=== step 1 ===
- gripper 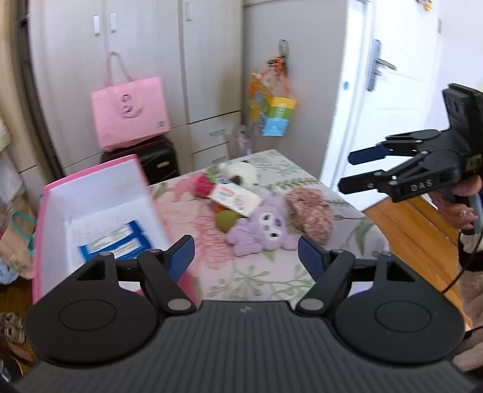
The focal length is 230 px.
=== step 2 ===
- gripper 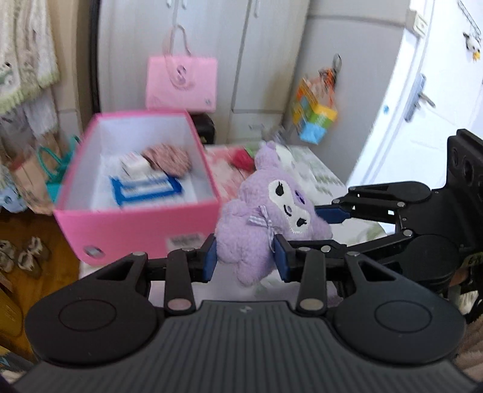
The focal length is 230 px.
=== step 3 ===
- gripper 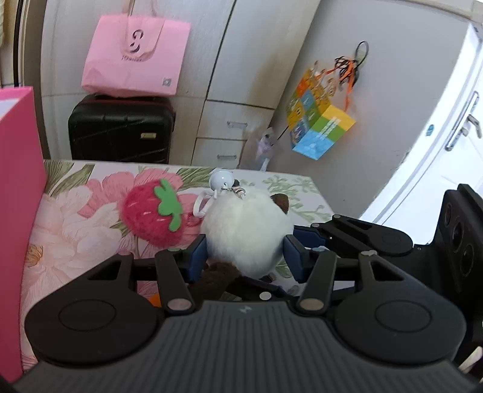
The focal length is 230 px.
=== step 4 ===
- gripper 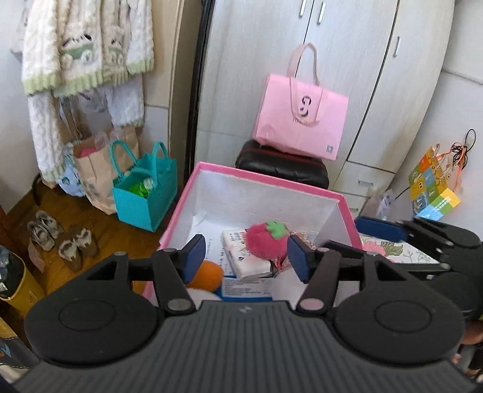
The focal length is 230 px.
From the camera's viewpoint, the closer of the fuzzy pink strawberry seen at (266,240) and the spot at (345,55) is the fuzzy pink strawberry seen at (266,240).
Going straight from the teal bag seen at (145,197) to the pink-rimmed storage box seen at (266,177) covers 62.1 cm.
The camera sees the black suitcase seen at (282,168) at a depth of 78.2 cm.
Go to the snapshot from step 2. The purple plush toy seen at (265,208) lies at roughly 15.4 cm from the camera.
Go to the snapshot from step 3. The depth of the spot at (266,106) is 97.3 cm.
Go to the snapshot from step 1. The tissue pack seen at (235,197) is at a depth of 38.8 cm.
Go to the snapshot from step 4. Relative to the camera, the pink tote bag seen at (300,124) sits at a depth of 75.7 cm.
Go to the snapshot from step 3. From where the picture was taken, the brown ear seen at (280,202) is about 16.6 cm away.
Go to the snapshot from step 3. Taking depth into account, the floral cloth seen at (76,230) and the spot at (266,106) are 94.3 cm apart.
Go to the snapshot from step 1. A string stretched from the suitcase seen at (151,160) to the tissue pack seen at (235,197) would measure 61.0 cm.
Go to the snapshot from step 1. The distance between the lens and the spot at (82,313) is 4.5 cm.
